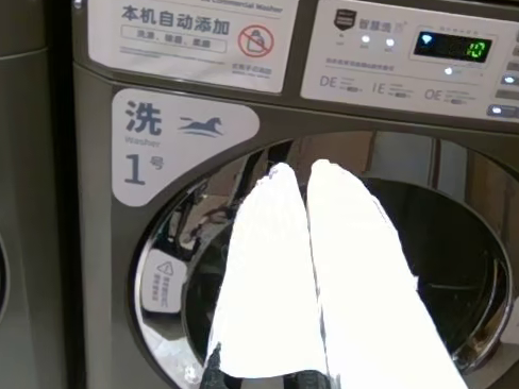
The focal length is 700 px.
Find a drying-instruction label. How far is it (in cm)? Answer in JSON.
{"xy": [195, 29], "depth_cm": 63.6}
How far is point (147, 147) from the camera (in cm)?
72.5
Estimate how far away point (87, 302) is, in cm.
91.8
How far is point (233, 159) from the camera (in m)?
0.73
